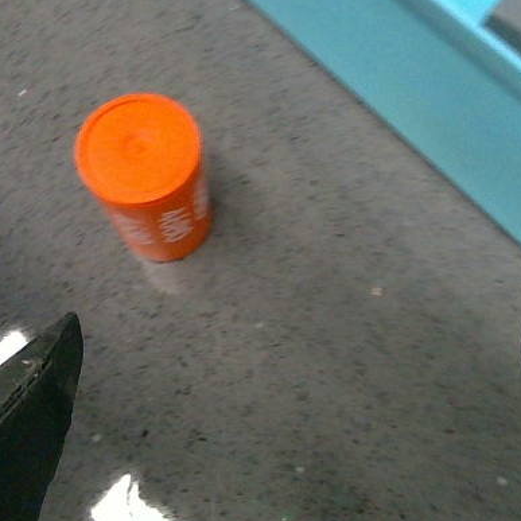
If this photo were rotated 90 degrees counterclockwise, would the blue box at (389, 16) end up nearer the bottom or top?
top
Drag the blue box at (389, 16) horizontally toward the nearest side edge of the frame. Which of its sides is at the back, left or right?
left
